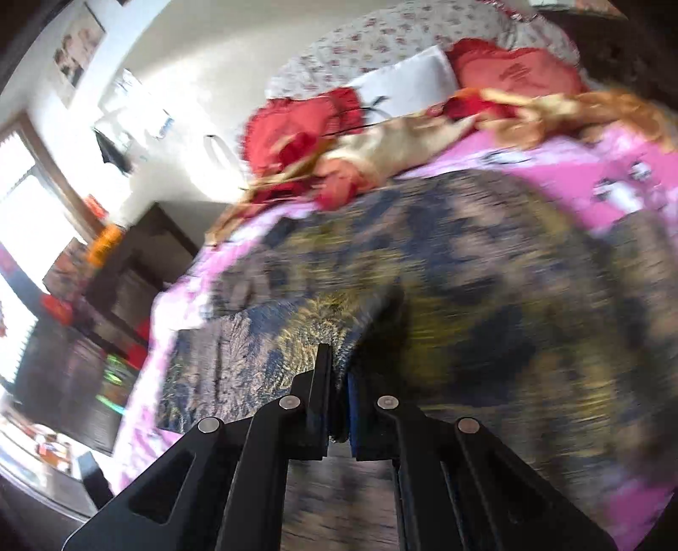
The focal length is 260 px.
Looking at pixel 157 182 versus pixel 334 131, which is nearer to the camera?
pixel 334 131

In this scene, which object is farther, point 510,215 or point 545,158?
point 545,158

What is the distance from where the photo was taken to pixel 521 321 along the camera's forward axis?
115mm

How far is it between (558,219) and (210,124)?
139.5cm

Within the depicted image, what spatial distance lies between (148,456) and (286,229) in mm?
368

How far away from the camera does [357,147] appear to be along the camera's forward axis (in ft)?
0.86

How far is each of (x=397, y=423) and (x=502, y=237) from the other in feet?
0.41

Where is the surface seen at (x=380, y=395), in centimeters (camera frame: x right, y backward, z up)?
(1.4, -8.1, -3.7)

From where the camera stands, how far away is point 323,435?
0.221 ft

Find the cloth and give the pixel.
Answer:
(276, 339)

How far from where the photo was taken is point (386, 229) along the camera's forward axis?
19.4cm

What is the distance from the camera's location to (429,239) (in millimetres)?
167

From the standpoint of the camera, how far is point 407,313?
0.520ft

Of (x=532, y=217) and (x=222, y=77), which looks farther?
(x=222, y=77)

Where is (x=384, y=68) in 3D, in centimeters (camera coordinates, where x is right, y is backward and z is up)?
(12.5, -52.6, 59.4)

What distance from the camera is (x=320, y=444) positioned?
6.4 centimetres

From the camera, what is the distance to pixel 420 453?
0.176ft

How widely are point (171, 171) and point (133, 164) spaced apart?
0.36 meters
